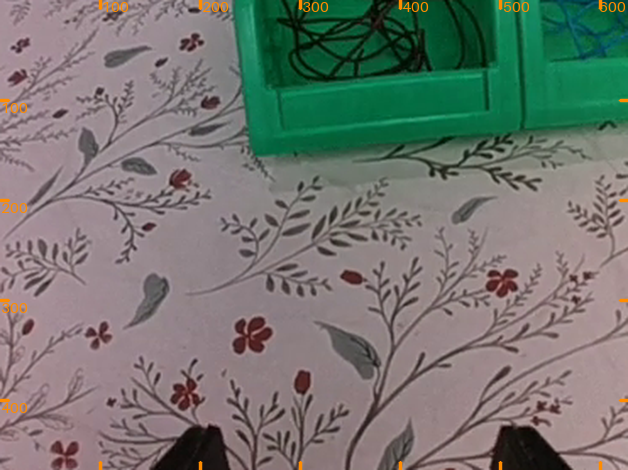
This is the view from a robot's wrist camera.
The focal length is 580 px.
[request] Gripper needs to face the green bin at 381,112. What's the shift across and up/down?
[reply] 0.009 m right, 0.000 m up
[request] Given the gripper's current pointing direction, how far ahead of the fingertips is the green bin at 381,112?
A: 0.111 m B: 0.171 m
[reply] B
